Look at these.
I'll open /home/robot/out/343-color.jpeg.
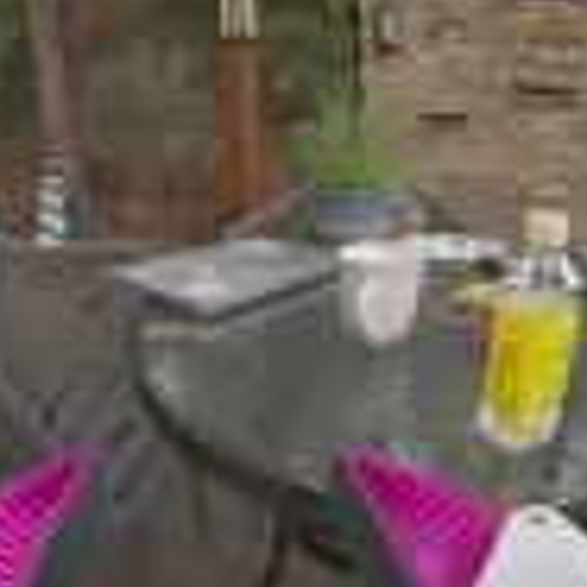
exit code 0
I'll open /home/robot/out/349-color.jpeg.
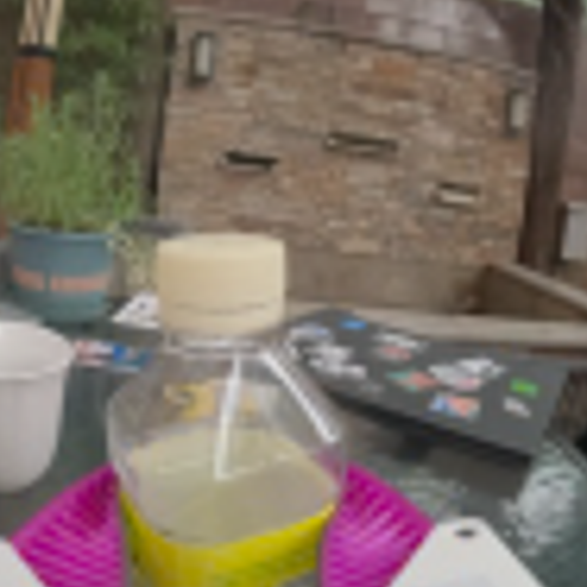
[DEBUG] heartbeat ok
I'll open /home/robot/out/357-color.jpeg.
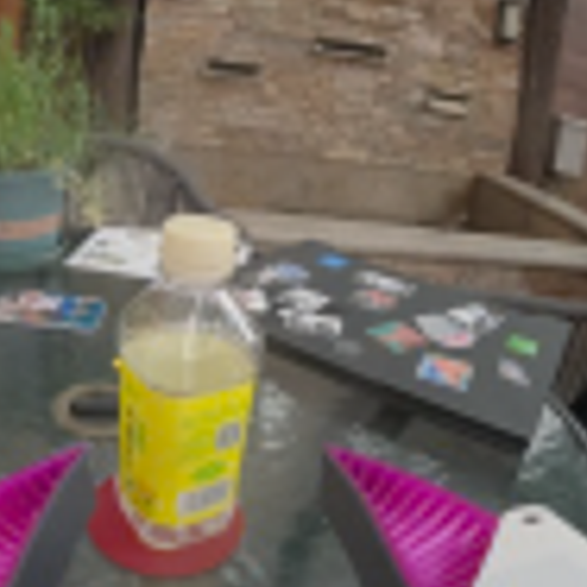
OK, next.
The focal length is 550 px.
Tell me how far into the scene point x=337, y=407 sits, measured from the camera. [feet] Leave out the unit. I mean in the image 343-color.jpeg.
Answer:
1.5
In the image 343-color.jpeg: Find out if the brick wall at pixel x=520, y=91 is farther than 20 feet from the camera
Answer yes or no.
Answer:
no
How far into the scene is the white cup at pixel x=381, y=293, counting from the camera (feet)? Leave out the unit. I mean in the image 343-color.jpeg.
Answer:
1.8
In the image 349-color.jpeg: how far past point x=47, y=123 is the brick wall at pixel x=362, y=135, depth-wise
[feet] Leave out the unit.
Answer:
9.0
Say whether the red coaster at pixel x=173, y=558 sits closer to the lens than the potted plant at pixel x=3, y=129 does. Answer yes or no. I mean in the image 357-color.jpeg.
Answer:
yes
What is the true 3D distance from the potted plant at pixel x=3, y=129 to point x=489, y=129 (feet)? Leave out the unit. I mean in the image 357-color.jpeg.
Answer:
11.6
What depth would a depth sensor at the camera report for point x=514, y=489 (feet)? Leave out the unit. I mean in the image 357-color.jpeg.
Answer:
1.1
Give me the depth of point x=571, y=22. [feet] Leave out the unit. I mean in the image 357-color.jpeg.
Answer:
10.6
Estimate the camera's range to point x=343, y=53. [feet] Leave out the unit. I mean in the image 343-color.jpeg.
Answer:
10.2
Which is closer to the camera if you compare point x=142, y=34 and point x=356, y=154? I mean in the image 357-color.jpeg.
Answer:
point x=142, y=34
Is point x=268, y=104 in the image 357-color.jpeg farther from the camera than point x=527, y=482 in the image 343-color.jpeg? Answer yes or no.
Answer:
yes
